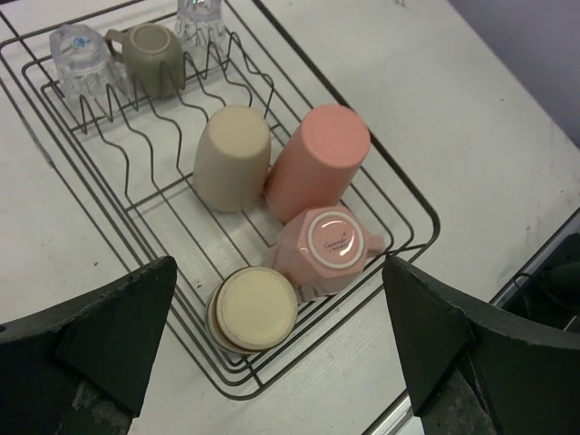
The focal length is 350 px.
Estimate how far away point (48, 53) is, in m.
0.42
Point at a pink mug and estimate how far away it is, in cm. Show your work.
Location: (323, 249)
Edge pixels: (292, 283), (355, 216)
Span in the image = √((355 − 292)² + (283 − 216)²) = 92 px
Actual span ≈ 7.7 cm
Depth = focal length × actual span / span in the image = 350 × 7.7 / 92 = 29.3 cm
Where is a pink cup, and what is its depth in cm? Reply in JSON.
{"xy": [319, 162], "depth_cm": 28.3}
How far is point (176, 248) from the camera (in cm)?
38.1
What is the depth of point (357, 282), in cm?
42.0
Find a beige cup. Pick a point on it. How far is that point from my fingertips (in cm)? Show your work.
Where the fingertips would meet: at (276, 278), depth ≈ 14.8 cm
Beige cup: at (232, 156), depth ≈ 29.2 cm
Forward = object depth − fingertip depth = 29.2 − 14.8 = 14.4 cm
Right of the fingertips ≈ -4.4 cm
Down from the fingertips ≈ -7.7 cm
Total distance = √(forward² + right² + down²) = √(14.4² + (-4.4)² + (-7.7)²) = 16.9 cm
